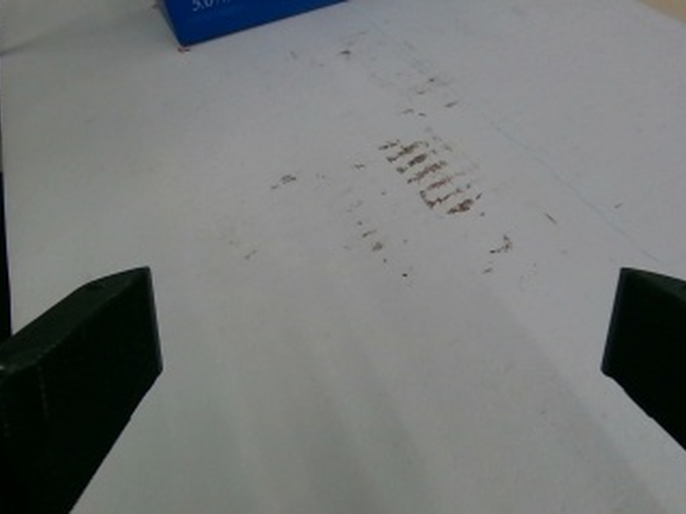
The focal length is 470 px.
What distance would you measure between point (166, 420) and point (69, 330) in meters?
0.149

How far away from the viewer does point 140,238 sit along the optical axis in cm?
26.3

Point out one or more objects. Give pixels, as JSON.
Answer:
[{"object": "blue box", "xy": [236, 18]}]

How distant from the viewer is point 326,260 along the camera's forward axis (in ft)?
0.807

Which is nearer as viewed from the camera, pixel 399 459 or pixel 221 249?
pixel 399 459

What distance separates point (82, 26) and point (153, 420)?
393 millimetres

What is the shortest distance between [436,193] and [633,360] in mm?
188

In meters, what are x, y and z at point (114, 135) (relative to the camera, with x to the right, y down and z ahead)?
(-0.159, -0.084, 0.321)

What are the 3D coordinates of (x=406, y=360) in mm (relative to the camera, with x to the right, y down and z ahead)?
(28, 47, 210)

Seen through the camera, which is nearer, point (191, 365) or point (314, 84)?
point (191, 365)

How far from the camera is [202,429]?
19.7 centimetres

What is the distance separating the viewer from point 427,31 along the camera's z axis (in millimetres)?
377

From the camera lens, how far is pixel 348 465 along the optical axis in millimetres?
185

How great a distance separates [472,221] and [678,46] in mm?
242

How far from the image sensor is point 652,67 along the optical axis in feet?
1.083

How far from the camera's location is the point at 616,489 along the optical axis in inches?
6.83

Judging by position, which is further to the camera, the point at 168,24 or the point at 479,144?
the point at 168,24

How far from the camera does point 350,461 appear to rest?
186 mm
